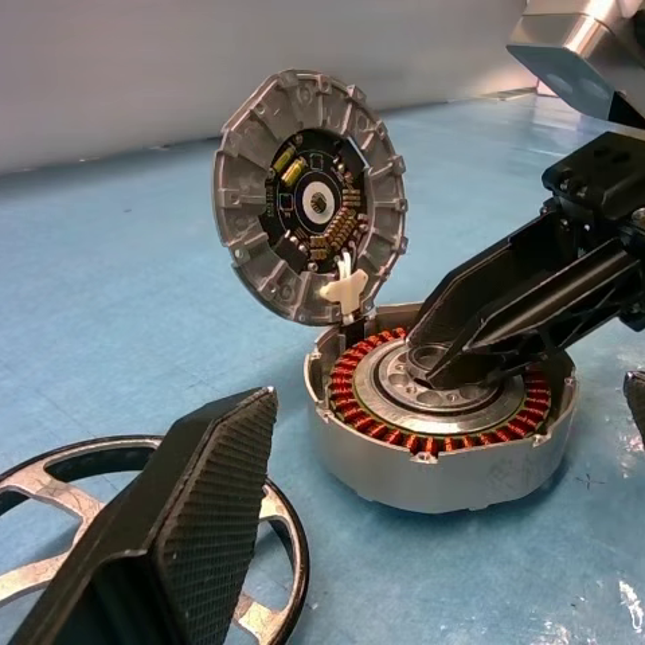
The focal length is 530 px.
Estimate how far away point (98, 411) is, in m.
0.211
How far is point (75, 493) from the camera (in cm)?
13.6
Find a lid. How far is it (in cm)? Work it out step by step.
Position in the image: (309, 200)
Opposite edges: (310, 71), (310, 324)
Apparent size = 324 - 71 = 253 px
Real size ≈ 9.0 cm
Distance from the camera = focal length × real size / apparent size = 530 × 9.0 / 253 = 18.9 cm
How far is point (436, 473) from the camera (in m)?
0.153
